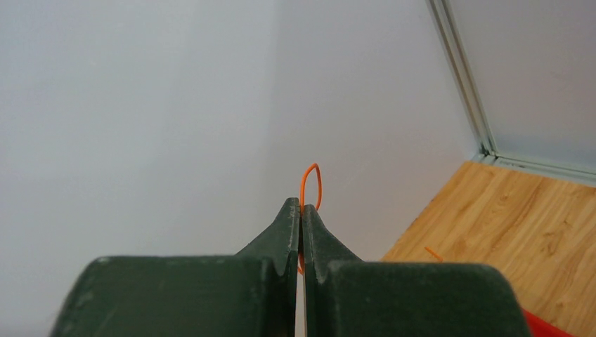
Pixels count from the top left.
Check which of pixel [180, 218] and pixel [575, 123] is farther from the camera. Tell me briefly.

Measured from the camera, the farther of pixel [180, 218] and pixel [575, 123] is pixel [575, 123].

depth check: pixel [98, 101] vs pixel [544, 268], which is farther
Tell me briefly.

Of pixel [98, 101] and pixel [544, 268], the more distant from the viewpoint is pixel [544, 268].

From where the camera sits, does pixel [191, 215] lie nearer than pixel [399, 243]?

Yes.

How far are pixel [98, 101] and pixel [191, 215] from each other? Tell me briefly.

The 3D distance between pixel [98, 101] and pixel [191, 215] comes to 219 mm.

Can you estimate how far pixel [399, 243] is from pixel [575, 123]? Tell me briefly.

The estimated distance from pixel [399, 243] to pixel [575, 123] is 450 mm.

